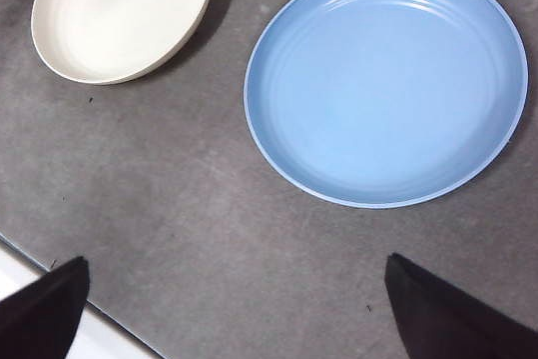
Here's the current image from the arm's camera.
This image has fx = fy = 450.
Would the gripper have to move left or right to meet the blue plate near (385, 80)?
The side of the gripper that the blue plate near (385, 80) is on is the right.
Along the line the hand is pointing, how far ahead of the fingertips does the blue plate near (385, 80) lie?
The along-axis distance from the fingertips to the blue plate near (385, 80) works out to 9.9 inches.
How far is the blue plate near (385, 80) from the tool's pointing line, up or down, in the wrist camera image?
Measured in the wrist cam image, the blue plate near (385, 80)'s vertical distance from the end effector's aim line is 0.1 inches up.
